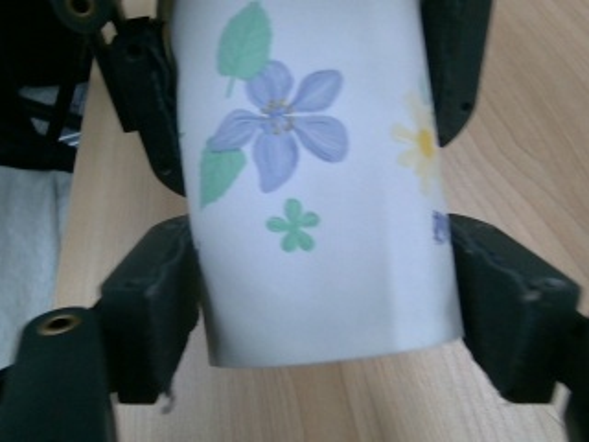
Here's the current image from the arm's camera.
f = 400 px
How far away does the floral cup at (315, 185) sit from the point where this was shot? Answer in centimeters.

6.7 cm

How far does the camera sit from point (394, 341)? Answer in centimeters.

6.9 cm

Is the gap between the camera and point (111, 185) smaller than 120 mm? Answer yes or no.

no

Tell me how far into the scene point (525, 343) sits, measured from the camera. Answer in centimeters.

6.7 cm

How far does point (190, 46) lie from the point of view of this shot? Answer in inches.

3.2 in

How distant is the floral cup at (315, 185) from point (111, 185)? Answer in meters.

0.208 m

